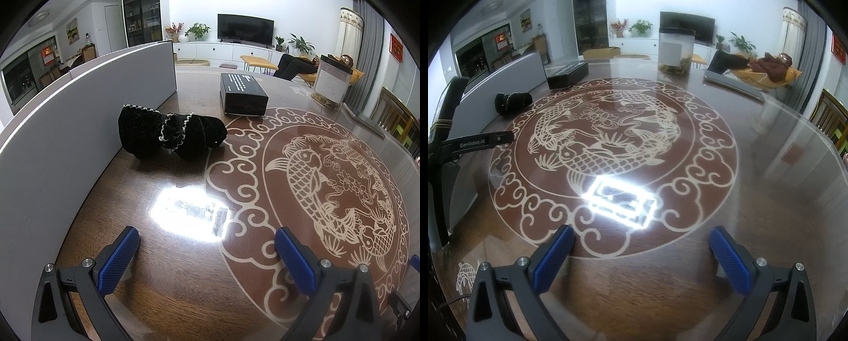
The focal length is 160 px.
Estimate depth: the box @ column 568, row 74. Use a full sentence. -> The box @ column 568, row 74 appears at a camera distance of 0.258m.
Give the depth of the spot at pixel column 631, row 43 relative to the camera. Use a full sentence. -> Seen from the camera, the spot at pixel column 631, row 43 lies at a depth of 2.134m.
How far does the flat grey slab @ column 733, row 84 sit from the spot at pixel column 715, row 62? Use a full sentence. -> The 3D distance between the spot at pixel column 715, row 62 and the flat grey slab @ column 733, row 84 comes to 1.512m.
How much distance separates the camera from the table @ column 638, row 283? Use a full sentence. -> Seen from the camera, the table @ column 638, row 283 lies at a depth of 0.095m.
Tell which is farther away: the spot at pixel column 614, row 62 or the spot at pixel column 716, row 144. Use a full sentence. -> When the spot at pixel column 614, row 62 and the spot at pixel column 716, row 144 are compared by camera distance, the farther is the spot at pixel column 614, row 62.
How far is the flat grey slab @ column 733, row 84 beyond the spot at pixel column 610, row 280 as seen from the camera? Use a full sentence. -> Behind the spot at pixel column 610, row 280, at a greater camera distance, sits the flat grey slab @ column 733, row 84, by 0.200m.
